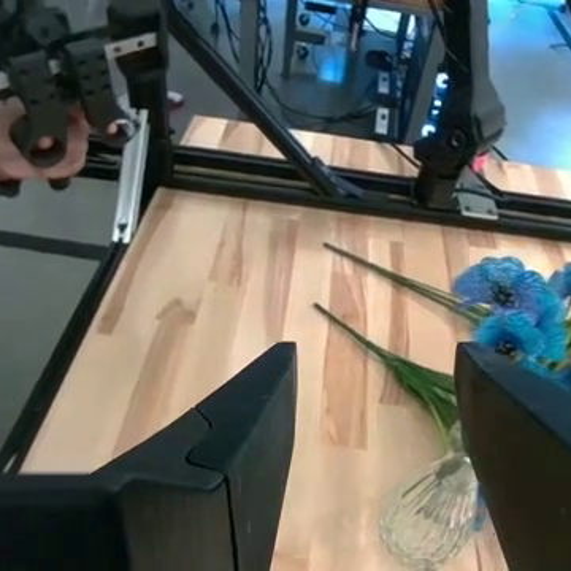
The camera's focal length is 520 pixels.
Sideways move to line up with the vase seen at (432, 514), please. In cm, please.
5.2 centimetres to the right.
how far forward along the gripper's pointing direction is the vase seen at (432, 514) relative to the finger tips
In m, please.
0.174 metres.
